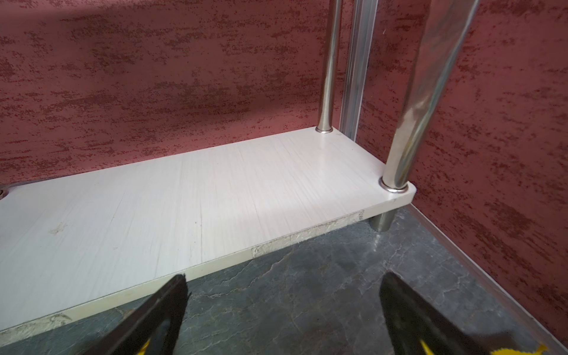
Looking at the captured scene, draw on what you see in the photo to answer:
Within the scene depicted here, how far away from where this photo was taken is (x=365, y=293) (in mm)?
202

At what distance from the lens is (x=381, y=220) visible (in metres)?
0.250

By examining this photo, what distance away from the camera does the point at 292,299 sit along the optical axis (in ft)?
0.656

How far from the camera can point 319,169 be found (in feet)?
0.862

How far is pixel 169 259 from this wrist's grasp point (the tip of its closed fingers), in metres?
0.119

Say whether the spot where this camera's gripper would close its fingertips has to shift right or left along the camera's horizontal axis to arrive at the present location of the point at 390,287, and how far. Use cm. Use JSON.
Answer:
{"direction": "right", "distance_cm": 4.9}

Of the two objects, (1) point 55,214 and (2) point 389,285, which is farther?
(1) point 55,214

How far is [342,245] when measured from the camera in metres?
0.246

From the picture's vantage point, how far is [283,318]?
0.617ft

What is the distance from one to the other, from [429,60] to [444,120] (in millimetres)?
163

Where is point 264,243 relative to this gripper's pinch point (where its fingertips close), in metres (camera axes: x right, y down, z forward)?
(-0.014, 0.008, 0.084)

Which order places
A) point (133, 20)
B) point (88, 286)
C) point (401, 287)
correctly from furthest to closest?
point (133, 20)
point (88, 286)
point (401, 287)

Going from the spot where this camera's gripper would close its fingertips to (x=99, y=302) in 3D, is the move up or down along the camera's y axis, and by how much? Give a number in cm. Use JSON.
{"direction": "down", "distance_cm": 3.9}

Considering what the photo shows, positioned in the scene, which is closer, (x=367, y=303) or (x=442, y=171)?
(x=367, y=303)

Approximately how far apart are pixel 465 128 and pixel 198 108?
0.450 meters

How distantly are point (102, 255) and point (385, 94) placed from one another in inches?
18.49

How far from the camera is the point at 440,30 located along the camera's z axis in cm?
15.1

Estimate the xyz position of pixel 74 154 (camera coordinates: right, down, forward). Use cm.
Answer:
(-42.9, -3.4, 41.5)

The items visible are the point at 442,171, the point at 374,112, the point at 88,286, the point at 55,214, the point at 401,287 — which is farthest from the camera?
the point at 374,112

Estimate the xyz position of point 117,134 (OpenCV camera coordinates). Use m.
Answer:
(-0.337, -0.074, 0.412)

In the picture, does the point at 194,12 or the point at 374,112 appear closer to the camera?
the point at 194,12

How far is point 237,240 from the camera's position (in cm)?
18.0

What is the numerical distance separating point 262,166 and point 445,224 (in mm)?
289

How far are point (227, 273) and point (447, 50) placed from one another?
280 millimetres

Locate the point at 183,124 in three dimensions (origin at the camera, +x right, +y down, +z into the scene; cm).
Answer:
(-20.9, -9.7, 43.1)

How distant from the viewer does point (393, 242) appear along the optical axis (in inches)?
9.71

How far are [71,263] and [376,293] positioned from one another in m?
0.279
